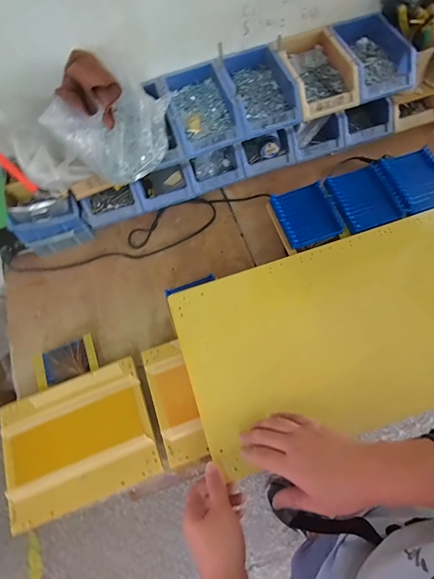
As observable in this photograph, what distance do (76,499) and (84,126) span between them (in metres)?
0.606

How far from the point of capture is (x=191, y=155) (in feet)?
2.129

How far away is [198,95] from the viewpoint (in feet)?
2.272

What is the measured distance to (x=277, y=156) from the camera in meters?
0.755

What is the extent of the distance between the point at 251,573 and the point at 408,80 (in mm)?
1514

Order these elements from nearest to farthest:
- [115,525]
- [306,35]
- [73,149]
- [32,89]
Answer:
1. [73,149]
2. [32,89]
3. [306,35]
4. [115,525]

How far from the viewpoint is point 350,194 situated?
0.619m

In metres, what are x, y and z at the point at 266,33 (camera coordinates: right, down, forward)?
(0.100, -0.521, 0.665)

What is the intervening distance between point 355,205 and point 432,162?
0.193m

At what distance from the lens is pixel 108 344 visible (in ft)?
2.148

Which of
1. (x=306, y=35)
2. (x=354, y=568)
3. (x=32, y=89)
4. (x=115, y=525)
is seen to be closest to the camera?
(x=354, y=568)

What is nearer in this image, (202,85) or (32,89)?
(32,89)

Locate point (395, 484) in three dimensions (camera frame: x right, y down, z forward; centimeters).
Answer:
(18.4, 20.1, 33.4)

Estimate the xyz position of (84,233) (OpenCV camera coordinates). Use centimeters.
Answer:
(-29.5, -12.4, 72.4)

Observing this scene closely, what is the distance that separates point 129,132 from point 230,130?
0.198m

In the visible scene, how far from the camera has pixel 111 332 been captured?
664 millimetres

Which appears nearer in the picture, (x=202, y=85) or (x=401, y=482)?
(x=401, y=482)

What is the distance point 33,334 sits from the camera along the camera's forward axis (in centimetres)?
68.3

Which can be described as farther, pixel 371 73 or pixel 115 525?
pixel 115 525

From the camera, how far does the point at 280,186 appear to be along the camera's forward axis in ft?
2.644

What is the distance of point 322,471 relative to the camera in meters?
0.359

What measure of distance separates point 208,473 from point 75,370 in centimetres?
31.7

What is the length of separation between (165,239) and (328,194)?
359 mm
